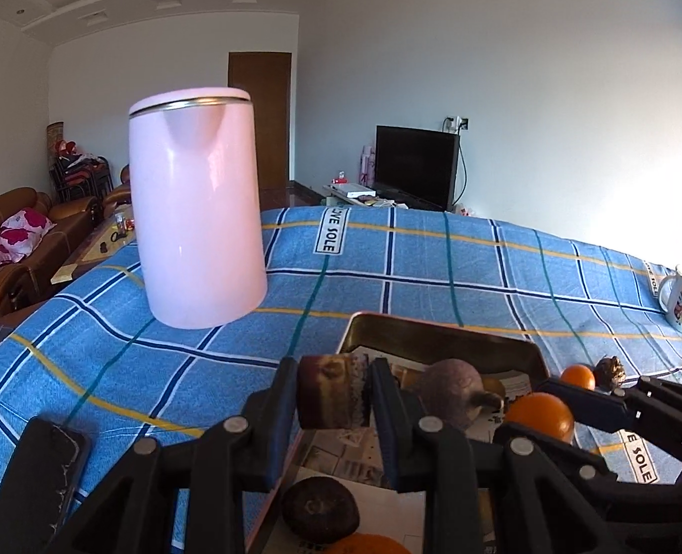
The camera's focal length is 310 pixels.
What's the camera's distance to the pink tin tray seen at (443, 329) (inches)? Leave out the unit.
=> 8.5
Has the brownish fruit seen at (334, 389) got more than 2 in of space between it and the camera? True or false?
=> true
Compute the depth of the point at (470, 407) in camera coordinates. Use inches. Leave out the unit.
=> 6.2
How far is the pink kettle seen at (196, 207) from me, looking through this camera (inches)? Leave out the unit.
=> 9.0
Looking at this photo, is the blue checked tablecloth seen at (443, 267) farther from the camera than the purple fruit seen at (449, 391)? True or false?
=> true
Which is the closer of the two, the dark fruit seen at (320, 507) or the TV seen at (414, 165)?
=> dark fruit
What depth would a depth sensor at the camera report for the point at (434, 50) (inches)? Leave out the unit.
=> 60.3
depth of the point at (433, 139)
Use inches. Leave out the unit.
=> 61.0
